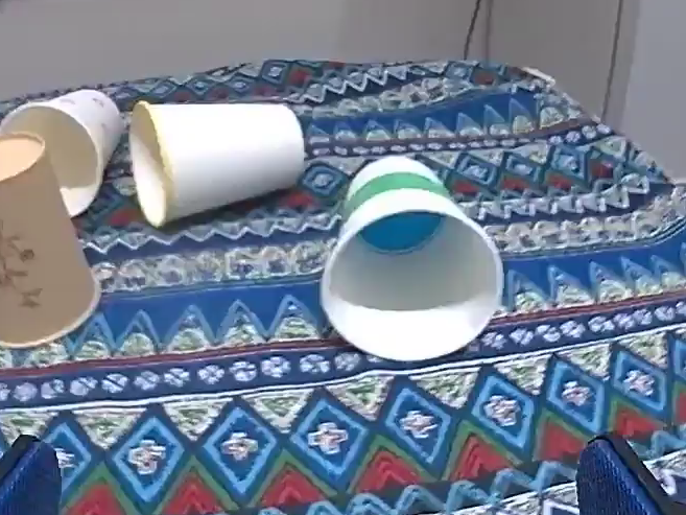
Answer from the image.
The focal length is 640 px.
End to end, the white cup at (198,157) spans about 10.9 centimetres.
Measured across, the white cup at (198,157) comes to 6.1 centimetres.
